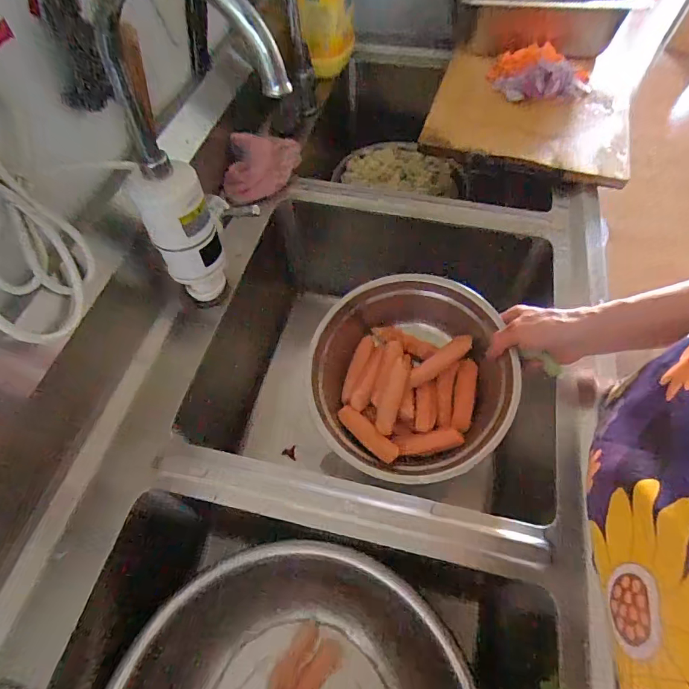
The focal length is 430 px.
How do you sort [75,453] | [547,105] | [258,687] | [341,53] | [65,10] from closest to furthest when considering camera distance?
[65,10]
[258,687]
[75,453]
[547,105]
[341,53]

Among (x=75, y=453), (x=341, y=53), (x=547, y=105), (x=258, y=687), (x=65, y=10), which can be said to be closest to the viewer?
(x=65, y=10)

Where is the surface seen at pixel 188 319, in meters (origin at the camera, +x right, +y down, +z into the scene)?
(-0.230, -0.037, 0.634)

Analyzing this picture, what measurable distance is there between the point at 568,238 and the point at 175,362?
606 mm

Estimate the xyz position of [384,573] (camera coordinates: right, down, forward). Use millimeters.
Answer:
(47, 270, 506)

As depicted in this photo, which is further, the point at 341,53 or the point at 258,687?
the point at 341,53

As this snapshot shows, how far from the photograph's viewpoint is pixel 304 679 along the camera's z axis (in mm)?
537

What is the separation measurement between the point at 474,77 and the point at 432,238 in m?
0.446

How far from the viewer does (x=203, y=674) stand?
0.518m

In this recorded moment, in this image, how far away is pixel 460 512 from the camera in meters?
0.424

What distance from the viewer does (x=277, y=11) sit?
2.464 feet

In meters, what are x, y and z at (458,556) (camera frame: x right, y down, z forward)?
(0.107, 0.200, 0.404)

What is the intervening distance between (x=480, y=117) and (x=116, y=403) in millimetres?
816

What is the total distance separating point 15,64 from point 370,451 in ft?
1.662

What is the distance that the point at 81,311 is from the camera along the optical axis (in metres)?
0.423

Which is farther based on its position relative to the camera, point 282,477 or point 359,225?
point 359,225

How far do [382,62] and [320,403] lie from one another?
893mm

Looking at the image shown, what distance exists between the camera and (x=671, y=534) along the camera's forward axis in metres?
0.221

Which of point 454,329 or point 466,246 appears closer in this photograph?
point 454,329

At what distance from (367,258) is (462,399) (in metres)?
0.291

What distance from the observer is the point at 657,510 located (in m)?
0.236

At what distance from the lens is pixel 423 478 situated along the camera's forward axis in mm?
482

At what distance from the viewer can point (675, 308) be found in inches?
15.82
